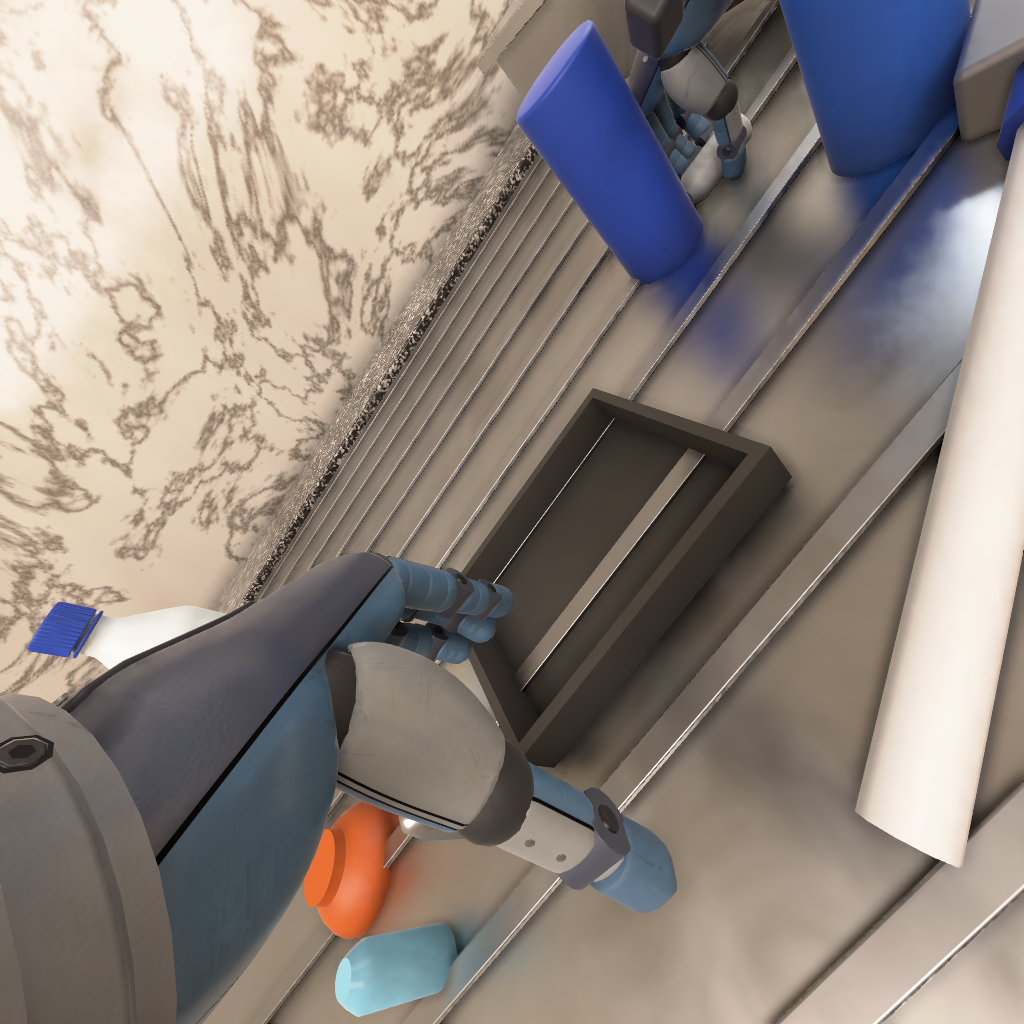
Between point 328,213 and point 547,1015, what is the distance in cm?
108.1

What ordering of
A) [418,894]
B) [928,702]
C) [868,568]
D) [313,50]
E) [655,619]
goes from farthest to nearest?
[313,50]
[418,894]
[655,619]
[868,568]
[928,702]

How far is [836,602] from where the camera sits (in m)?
0.157

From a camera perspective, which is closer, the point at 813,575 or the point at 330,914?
the point at 813,575

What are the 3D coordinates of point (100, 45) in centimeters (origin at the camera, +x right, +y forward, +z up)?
(-61.4, 62.3, 69.6)

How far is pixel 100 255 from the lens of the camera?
71.4cm

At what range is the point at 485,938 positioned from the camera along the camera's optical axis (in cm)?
19.4

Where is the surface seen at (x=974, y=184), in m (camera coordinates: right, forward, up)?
(0.204, 0.184, 0.145)

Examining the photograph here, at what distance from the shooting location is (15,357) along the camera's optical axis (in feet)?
2.375

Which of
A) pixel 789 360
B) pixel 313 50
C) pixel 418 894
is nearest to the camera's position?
pixel 789 360

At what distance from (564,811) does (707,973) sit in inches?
4.71

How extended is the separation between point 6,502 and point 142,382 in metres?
0.345

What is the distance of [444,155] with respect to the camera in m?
0.848

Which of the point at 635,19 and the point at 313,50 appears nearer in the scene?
the point at 635,19

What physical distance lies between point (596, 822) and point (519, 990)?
165mm

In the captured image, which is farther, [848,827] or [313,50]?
[313,50]

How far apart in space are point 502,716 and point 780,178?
36.4 cm

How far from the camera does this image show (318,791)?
0.060 metres

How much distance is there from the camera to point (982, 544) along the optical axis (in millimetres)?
120

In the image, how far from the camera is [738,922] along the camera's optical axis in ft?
0.459

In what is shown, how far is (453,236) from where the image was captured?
0.856 meters

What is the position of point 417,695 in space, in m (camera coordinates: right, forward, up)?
(-0.017, 0.074, -0.033)

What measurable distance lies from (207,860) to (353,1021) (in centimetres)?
31.9
